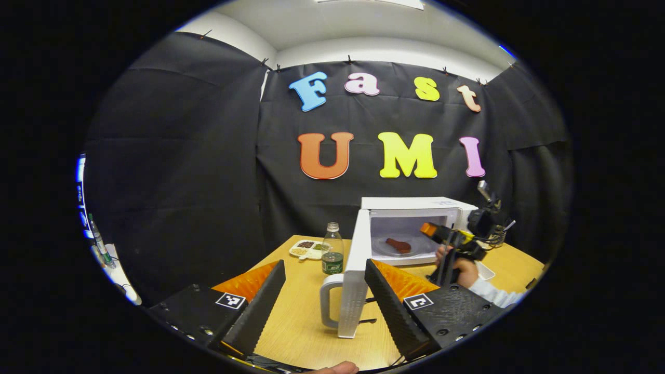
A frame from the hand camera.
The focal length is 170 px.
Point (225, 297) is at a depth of 6 cm.
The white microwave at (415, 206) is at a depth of 45 cm.
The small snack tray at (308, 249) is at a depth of 59 cm.
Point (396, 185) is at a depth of 83 cm.
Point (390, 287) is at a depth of 9 cm.
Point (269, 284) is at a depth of 10 cm.
